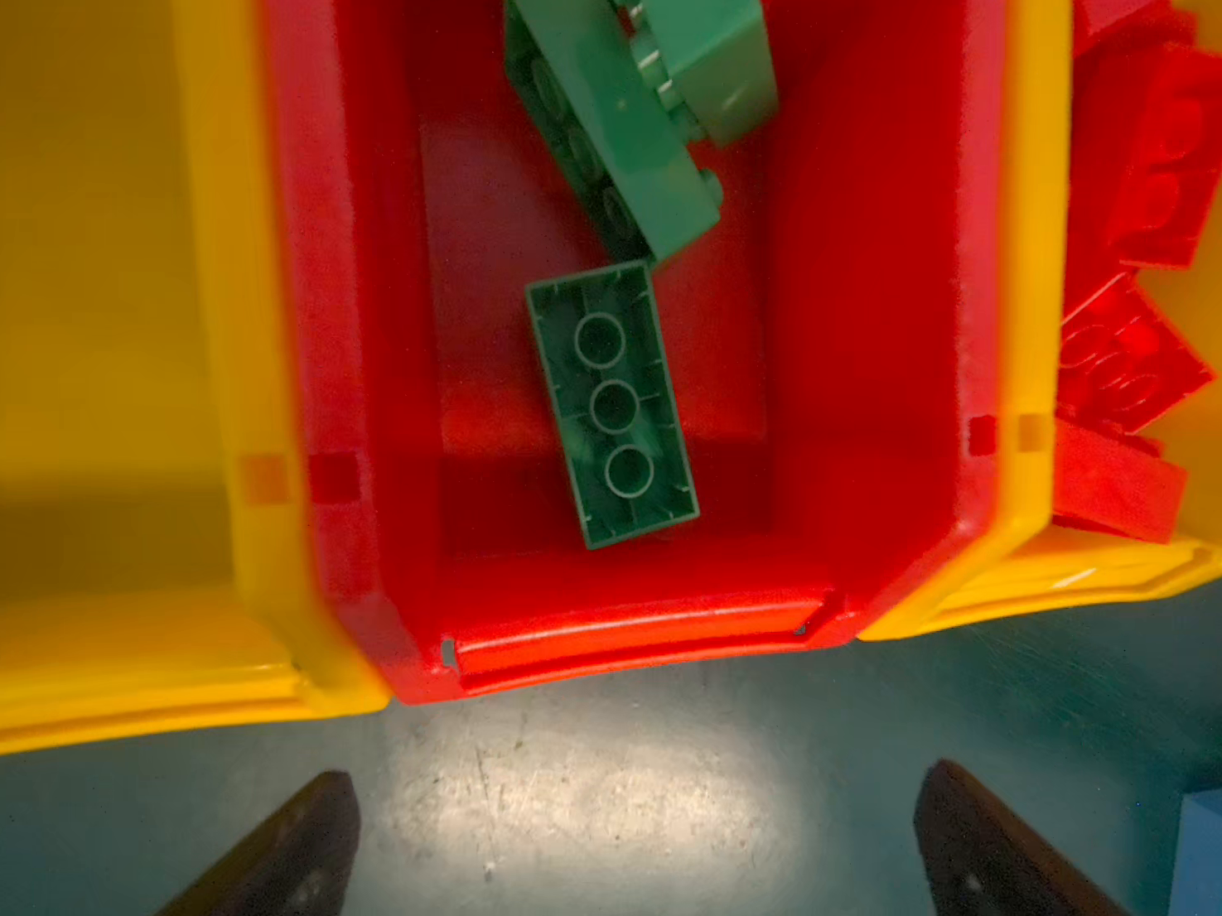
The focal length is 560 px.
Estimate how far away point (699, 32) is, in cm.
10.1
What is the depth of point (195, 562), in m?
0.15
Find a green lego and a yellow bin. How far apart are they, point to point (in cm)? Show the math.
Green lego: pixel (595, 311), depth ≈ 14.1 cm
Yellow bin: pixel (81, 577), depth ≈ 14.2 cm
Gap in the image plane ≈ 14.6 cm
Depth gap = 14.2 - 14.1 = 0.1 cm
Total distance = √(gap in the image plane² + depth gap²) = √(14.6² + 0.1²) = 14.6 cm
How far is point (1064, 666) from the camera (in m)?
0.21
